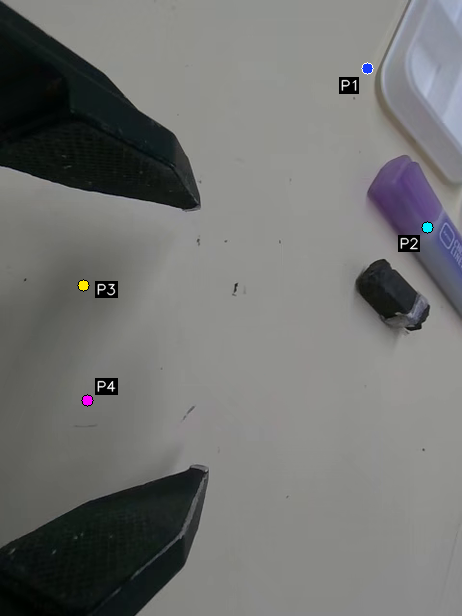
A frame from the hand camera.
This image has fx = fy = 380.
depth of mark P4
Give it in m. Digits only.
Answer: 0.114
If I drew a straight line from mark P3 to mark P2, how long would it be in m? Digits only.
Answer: 0.171
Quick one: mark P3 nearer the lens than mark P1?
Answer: Yes
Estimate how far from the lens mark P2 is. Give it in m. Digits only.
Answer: 0.195
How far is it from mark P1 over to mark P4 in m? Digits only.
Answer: 0.213
